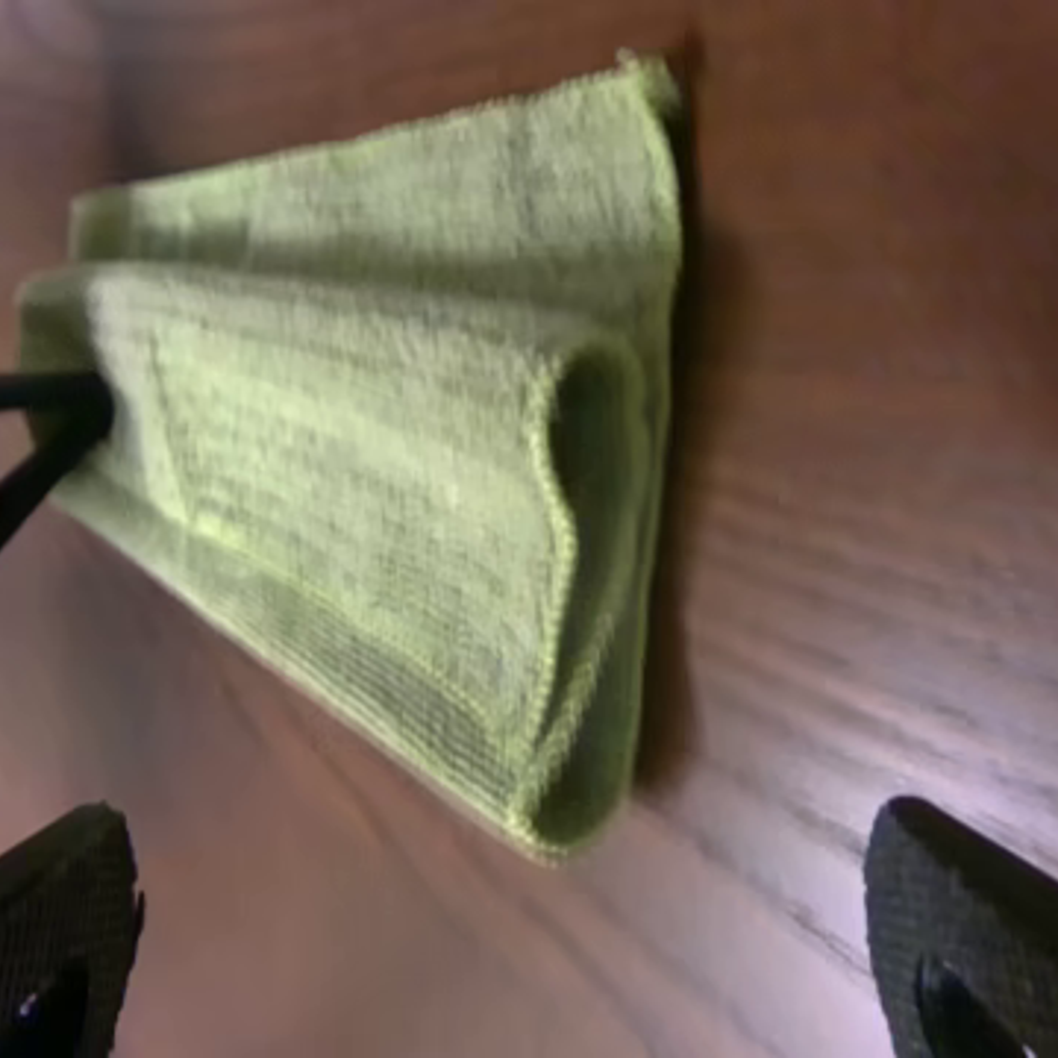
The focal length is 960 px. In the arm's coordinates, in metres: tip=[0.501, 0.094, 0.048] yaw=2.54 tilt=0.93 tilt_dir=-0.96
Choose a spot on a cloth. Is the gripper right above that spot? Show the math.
Cloth: at (368, 310)
Where the gripper would land: (822, 740)
Offset right in the picture ≈ -0.088 m
Offset up in the picture ≈ 0.062 m
Picture right, in the arm's axes = (cos(yaw), sin(yaw)) = (cos(2.54), sin(2.54)) = (-0.824, 0.566)
Picture up, in the arm's axes = (-sin(yaw), cos(yaw)) = (-0.566, -0.824)
Move = offset right × picture right + offset up × picture up = -0.088 × (-0.824, 0.566) + 0.062 × (-0.566, -0.824) = (0.037, -0.101) m
Target = tip + move = (0.501, 0.094) + (0.037, -0.101) = (0.538, -0.007) m
Length of the move = √(0.037² + (-0.101)²) = 0.108 m
Lined up (within 0.02 m)? 0.108 ≥ 0.02, so no
